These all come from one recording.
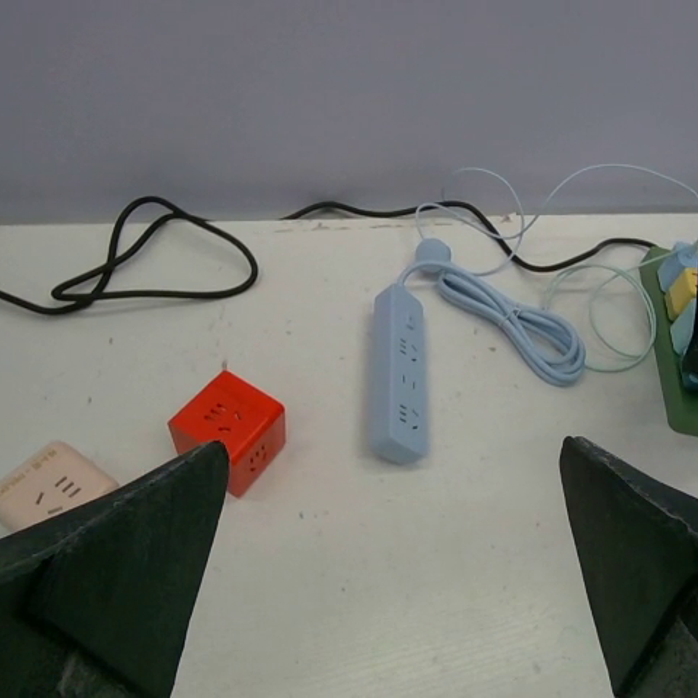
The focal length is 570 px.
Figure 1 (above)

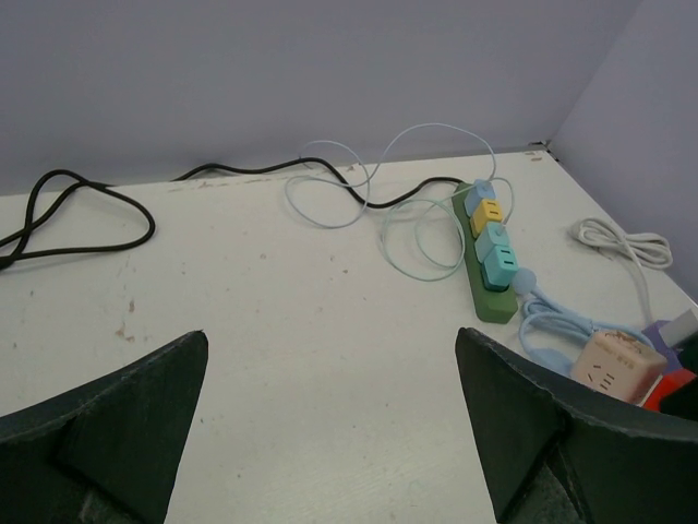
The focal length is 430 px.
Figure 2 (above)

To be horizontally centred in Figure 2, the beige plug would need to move left.
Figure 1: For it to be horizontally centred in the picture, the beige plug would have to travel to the right.
